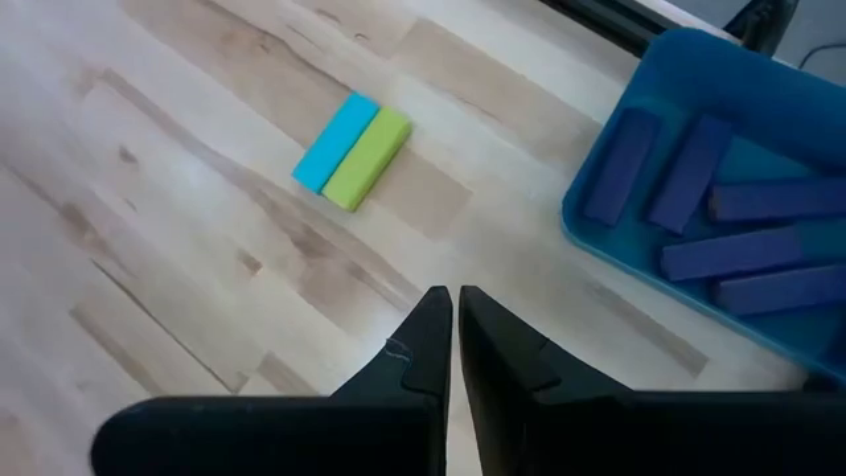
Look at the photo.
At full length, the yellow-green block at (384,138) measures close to 7.6 centimeters.
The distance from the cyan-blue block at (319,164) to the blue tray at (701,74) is 24.3 centimeters.
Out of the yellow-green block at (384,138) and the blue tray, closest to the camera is the blue tray.
